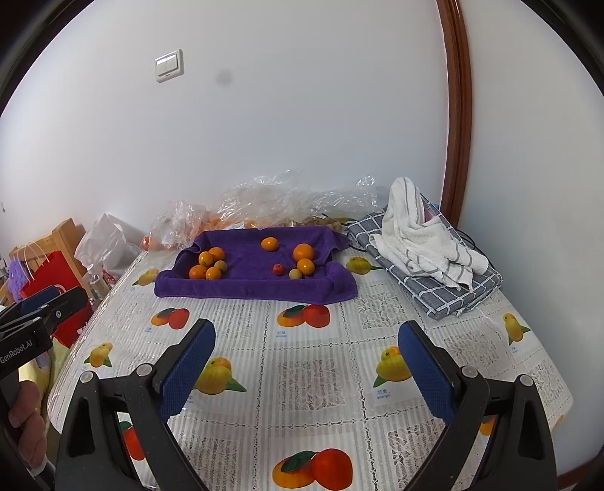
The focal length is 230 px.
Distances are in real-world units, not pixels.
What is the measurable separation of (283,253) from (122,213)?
65.7 centimetres

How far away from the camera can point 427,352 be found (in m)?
0.082

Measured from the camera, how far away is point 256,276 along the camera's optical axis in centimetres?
45.1

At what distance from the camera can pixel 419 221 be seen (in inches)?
16.19

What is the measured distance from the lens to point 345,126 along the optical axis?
53.7 centimetres

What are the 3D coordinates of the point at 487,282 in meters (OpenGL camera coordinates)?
(0.352, -0.050, -0.352)

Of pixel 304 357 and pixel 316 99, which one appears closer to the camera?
pixel 304 357

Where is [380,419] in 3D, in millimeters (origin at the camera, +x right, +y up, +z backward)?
(84, -186, -208)

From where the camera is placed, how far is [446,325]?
1.031 ft

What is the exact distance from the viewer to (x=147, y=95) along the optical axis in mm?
439

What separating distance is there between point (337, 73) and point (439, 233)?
18.20 inches

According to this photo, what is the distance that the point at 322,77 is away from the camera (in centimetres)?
46.3

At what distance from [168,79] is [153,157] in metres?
0.246

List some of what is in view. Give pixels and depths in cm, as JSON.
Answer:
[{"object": "folded grey checked cloth", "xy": [449, 295], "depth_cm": 33.6}, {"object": "small red fruit", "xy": [278, 268], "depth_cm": 44.5}, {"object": "purple towel", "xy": [257, 289], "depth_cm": 39.1}, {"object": "white striped towel", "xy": [423, 234], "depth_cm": 39.0}]

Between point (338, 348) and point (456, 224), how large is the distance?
596mm

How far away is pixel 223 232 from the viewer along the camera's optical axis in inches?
22.12

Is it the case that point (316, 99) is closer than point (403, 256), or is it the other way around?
point (403, 256)
